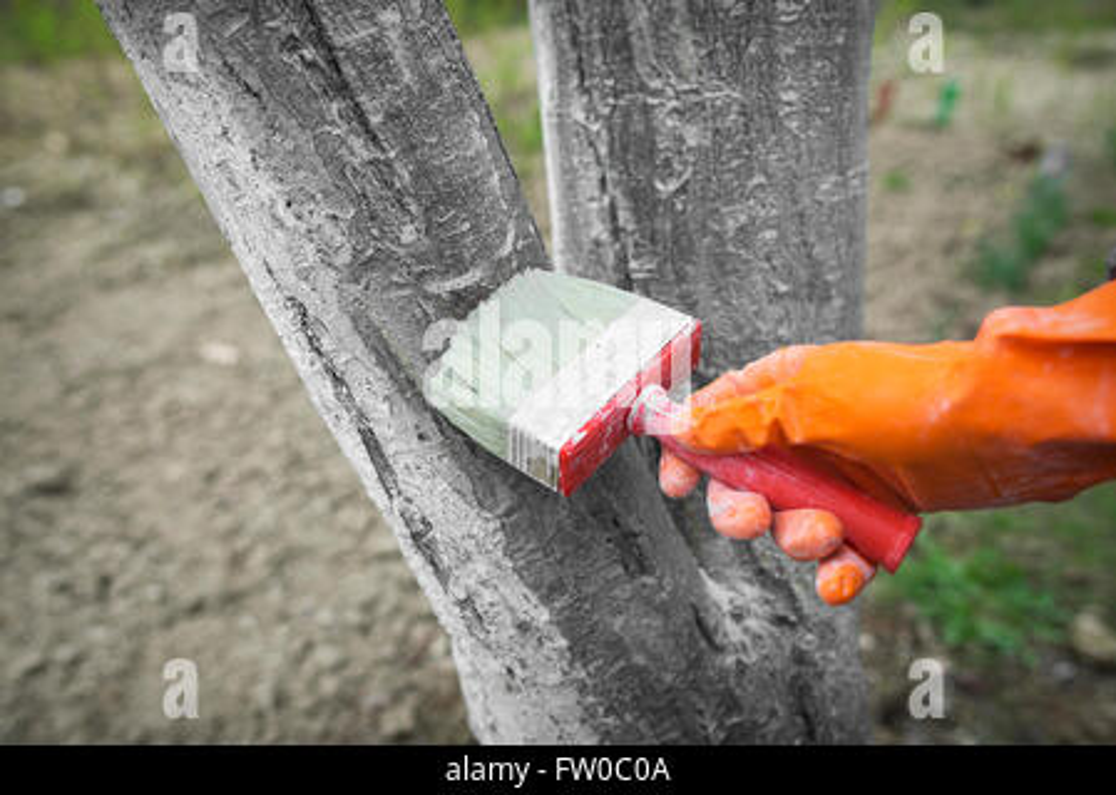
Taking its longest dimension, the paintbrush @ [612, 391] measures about 0.223 m.
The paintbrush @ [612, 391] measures 0.094 m across.
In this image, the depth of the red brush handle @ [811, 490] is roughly 0.429 m.
